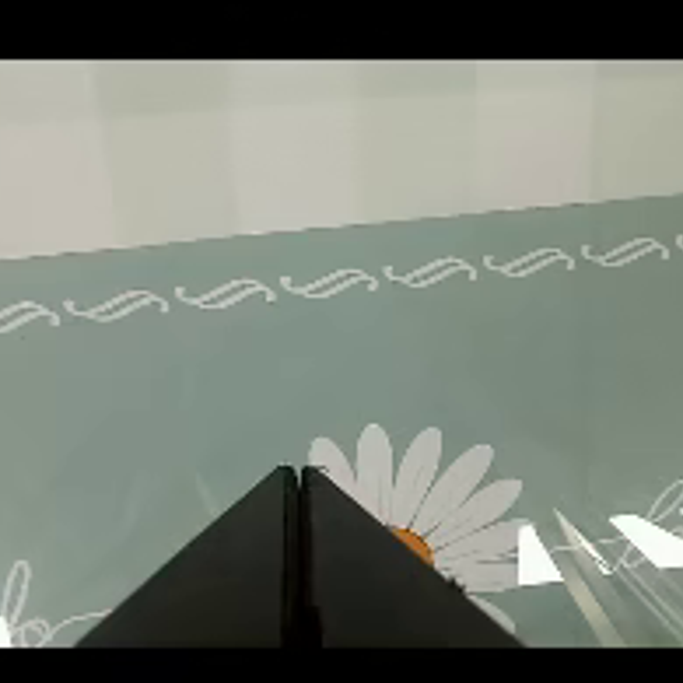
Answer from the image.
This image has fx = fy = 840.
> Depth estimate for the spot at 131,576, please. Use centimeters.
29.9
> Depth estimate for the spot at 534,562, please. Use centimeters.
32.7
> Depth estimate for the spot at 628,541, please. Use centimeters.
33.2
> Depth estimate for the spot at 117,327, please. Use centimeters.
27.4
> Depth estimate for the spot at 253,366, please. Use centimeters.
28.6
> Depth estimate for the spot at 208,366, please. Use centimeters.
28.3
